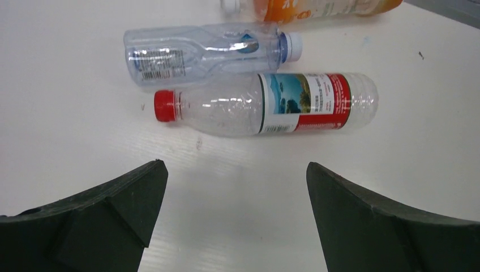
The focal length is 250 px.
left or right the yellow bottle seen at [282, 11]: Right.
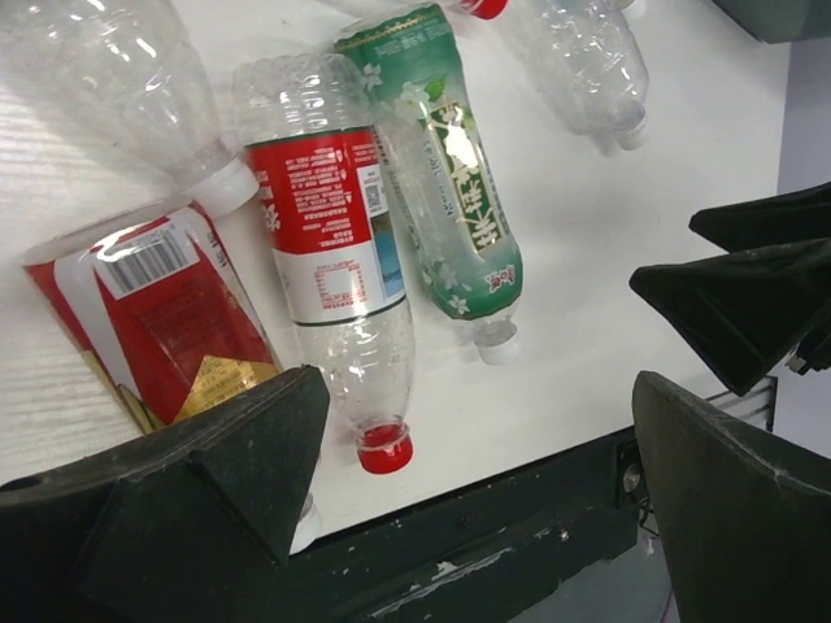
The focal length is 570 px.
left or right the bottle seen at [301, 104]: Left.
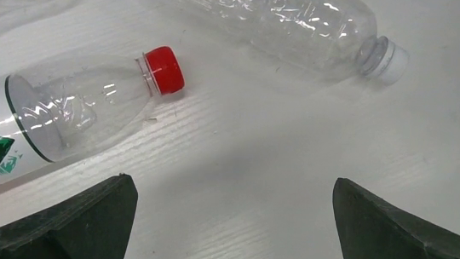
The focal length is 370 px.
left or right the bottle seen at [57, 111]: Left.
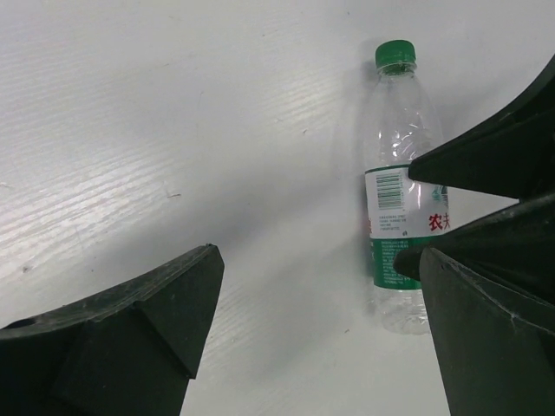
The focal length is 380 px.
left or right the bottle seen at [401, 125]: Right.
